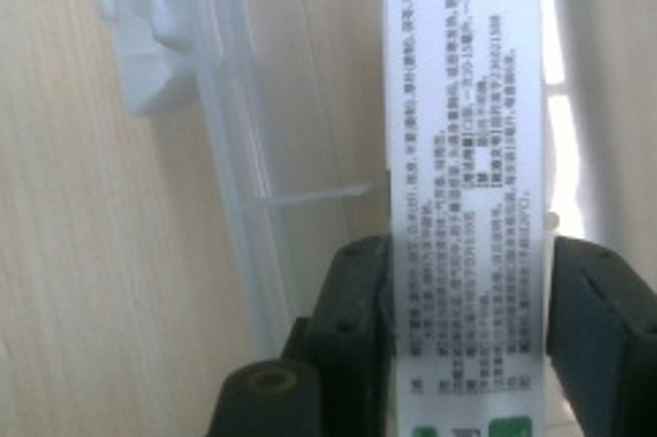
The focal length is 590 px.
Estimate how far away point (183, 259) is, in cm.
20.3
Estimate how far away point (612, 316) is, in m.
0.080
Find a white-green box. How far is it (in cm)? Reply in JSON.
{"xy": [468, 150], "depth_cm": 9.9}
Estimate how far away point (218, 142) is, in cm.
19.8
